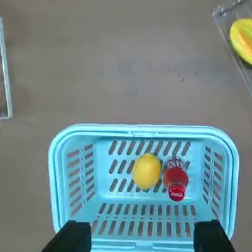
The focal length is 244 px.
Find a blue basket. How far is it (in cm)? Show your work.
Location: (141, 128)
Edges: (50, 189), (238, 191)
Span in the image = √((238 − 50)² + (191 − 189)²) = 188 px
Physical span ≈ 32.3 cm
Distance from the camera = focal length × physical span / span in the image = 244 × 32.3 / 188 = 41.9 cm
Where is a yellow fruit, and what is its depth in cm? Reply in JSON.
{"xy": [147, 170], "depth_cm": 53.3}
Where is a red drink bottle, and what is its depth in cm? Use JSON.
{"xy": [174, 178], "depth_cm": 44.4}
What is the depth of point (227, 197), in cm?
41.7
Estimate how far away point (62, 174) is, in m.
0.428
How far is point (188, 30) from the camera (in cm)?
53.5
